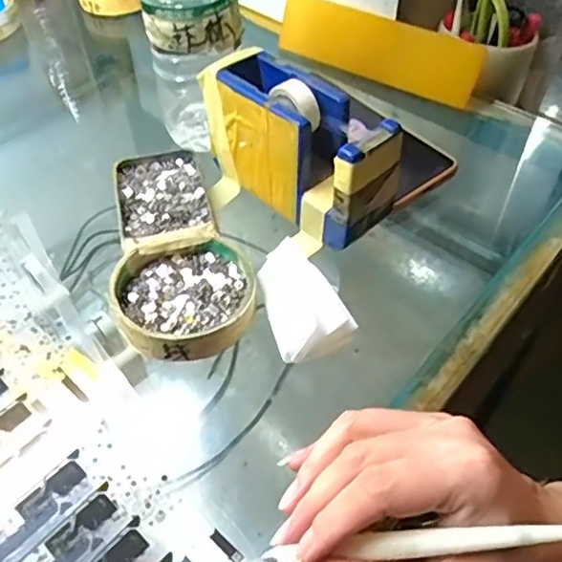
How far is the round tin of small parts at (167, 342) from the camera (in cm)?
34.1
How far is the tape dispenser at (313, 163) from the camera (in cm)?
38.3
